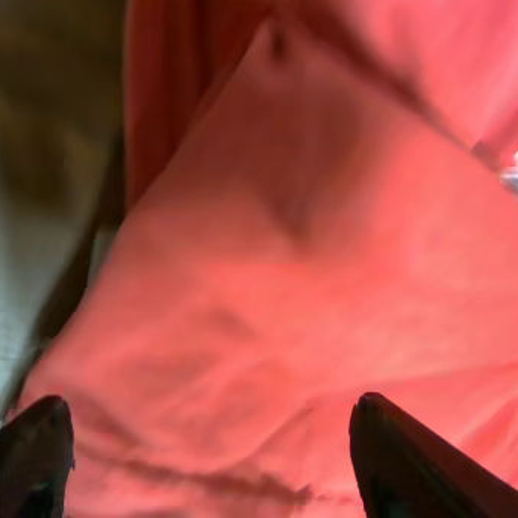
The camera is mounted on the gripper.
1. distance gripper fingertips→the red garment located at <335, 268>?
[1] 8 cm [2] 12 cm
[1]
